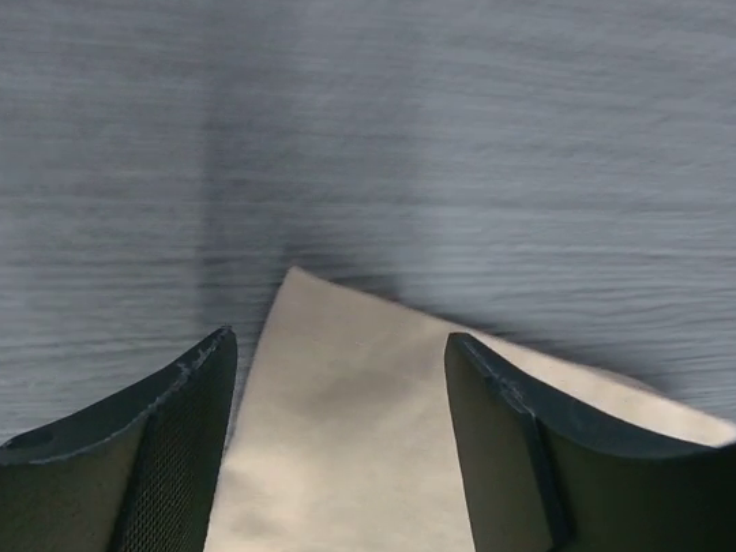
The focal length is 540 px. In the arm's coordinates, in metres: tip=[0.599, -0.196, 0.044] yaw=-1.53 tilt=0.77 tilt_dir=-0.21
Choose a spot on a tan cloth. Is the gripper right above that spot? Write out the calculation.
Tan cloth: at (342, 499)
Spot straight below the gripper: (331, 325)
Error right in the picture: about 0.005 m
Error up in the picture: about -0.060 m
Picture right, in the arm's axes = (cos(yaw), sin(yaw)) = (cos(-1.53), sin(-1.53)) = (0.041, -0.999)
Picture up, in the arm's axes = (-sin(yaw), cos(yaw)) = (0.999, 0.041)
Move = error right * picture right + error up * picture up = 0.005 * (0.041, -0.999) + (-0.060) * (0.999, 0.041) = (-0.060, -0.007) m
Goal = tip + move = (0.599, -0.196) + (-0.060, -0.007) = (0.539, -0.203) m
Length of the move = sqrt((-0.060)^2 + (-0.007)^2) = 0.060 m
Lined up (within 0.02 m)? 0.060 >= 0.02, so no
